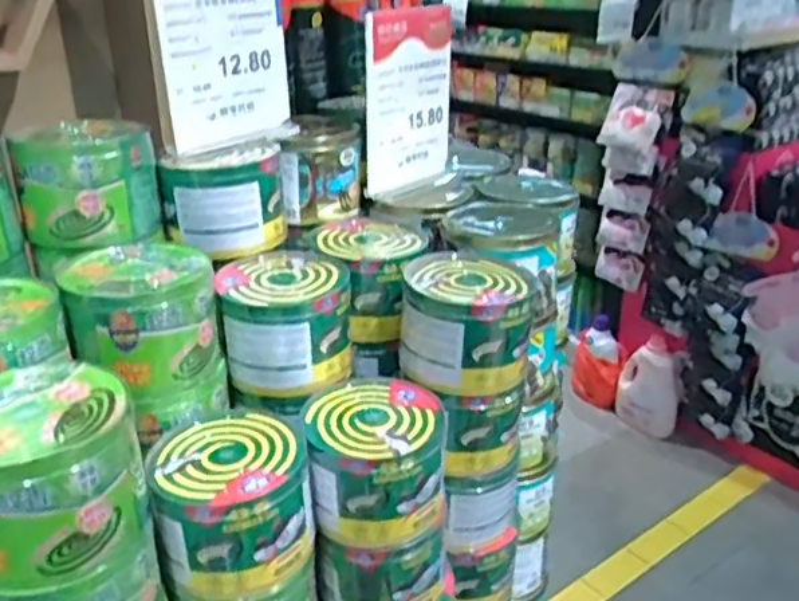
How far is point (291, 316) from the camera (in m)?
0.732
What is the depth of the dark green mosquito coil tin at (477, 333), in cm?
80.9
